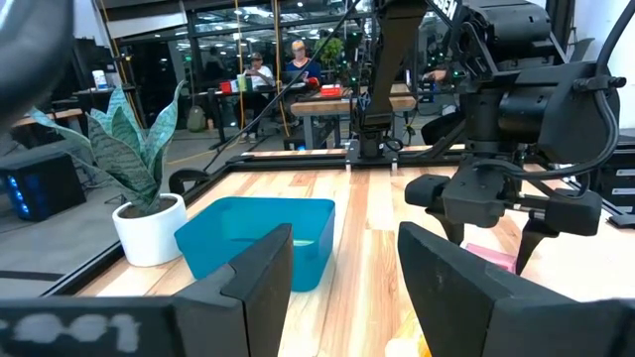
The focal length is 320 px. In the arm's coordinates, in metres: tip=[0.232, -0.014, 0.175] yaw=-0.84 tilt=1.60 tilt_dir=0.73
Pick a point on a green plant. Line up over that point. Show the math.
Green plant: at (129, 153)
Going straight down, the gripper lands: below the image
Error right in the image ≈ -0.246 m
Error up in the image ≈ 0.283 m
Image right, in the arm's axes = (cos(yaw), sin(yaw)) = (cos(-0.84), sin(-0.84)) = (0.667, -0.745)
Image up, in the arm's axes = (-sin(yaw), cos(yaw)) = (0.745, 0.667)
Move = error right × image right + error up × image up = -0.246 × (0.667, -0.745) + 0.283 × (0.745, 0.667) = (0.047, 0.372) m
Goal = tip + move = (0.232, -0.014) + (0.047, 0.372) = (0.279, 0.358) m
Distance to move = √(0.047² + 0.372²) = 0.375 m
Lined up to begin with (within 0.02 m)? 0.375 ≥ 0.02, so no
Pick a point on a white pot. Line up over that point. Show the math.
White pot: at (146, 232)
Going straight down, the gripper lands: below the image
Error right in the image ≈ -0.256 m
Error up in the image ≈ 0.294 m
Image right, in the arm's axes = (cos(yaw), sin(yaw)) = (cos(-0.84), sin(-0.84)) = (0.667, -0.745)
Image up, in the arm's axes = (-sin(yaw), cos(yaw)) = (0.745, 0.667)
Move = error right × image right + error up × image up = -0.256 × (0.667, -0.745) + 0.294 × (0.745, 0.667) = (0.048, 0.387) m
Goal = tip + move = (0.232, -0.014) + (0.048, 0.387) = (0.280, 0.373) m
Distance to move = √(0.048² + 0.387²) = 0.390 m
Lined up to begin with (within 0.02 m)? 0.390 ≥ 0.02, so no
